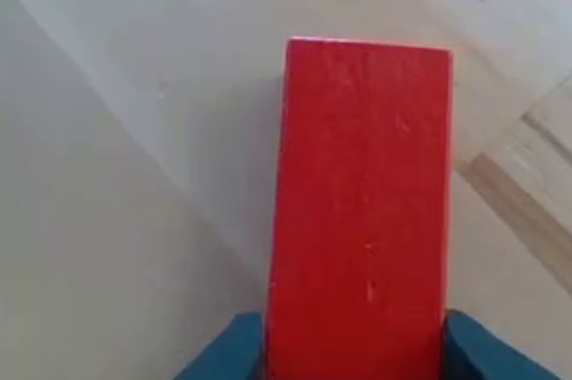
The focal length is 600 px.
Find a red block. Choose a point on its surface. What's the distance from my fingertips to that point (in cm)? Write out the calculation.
Where the fingertips would meet: pixel (344, 340), depth: about 10.9 cm
Red block: pixel (358, 257), depth: about 8.9 cm
Ahead = object depth - fingertip depth = 8.9 - 10.9 = -2.0 cm
Right of the fingertips: about 0.0 cm
Down from the fingertips: about -1.6 cm
Straight-line distance = sqrt(ahead^2 + right^2 + down^2) = sqrt((-2.0)^2 + 0.0^2 + (-1.6)^2) = 2.6 cm
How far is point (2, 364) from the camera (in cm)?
10.1
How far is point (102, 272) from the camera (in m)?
0.103
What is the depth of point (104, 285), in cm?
10.3
